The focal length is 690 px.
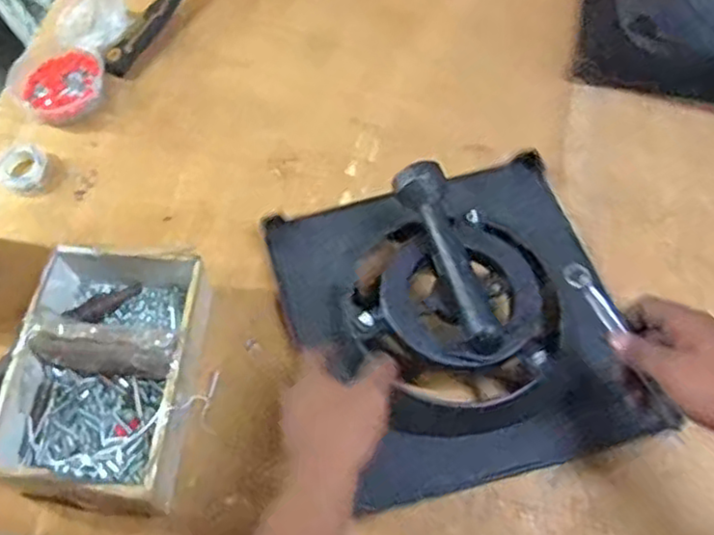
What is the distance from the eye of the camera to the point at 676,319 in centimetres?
52.6

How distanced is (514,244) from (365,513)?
274 millimetres

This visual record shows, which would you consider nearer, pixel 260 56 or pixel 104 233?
pixel 104 233

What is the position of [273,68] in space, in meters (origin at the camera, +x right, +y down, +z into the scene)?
(-0.107, -0.248, 0.850)

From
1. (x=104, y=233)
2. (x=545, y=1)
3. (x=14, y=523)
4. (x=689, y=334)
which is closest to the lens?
(x=689, y=334)

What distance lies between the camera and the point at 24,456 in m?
0.574

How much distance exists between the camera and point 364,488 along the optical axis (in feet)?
1.964

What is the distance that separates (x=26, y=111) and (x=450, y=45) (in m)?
0.512

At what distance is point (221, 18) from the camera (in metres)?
0.867

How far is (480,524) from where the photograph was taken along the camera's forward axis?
1.974 feet

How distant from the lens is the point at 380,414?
1.714 feet

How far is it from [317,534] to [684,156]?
1.903 ft

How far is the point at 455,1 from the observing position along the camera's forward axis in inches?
34.90

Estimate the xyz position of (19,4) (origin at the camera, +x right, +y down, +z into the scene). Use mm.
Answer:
(-643, -501, 1230)

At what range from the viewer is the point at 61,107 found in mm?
756

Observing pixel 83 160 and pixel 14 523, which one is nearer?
pixel 14 523

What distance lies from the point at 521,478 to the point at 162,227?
16.67 inches

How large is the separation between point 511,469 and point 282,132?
433 mm

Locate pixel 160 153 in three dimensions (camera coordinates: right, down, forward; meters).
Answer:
(-0.226, -0.130, 0.764)

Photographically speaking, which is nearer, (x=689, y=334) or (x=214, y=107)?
(x=689, y=334)

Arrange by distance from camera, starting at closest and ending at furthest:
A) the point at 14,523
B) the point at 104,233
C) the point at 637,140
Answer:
1. the point at 14,523
2. the point at 104,233
3. the point at 637,140

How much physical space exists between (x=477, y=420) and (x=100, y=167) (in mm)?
482

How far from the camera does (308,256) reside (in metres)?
0.674
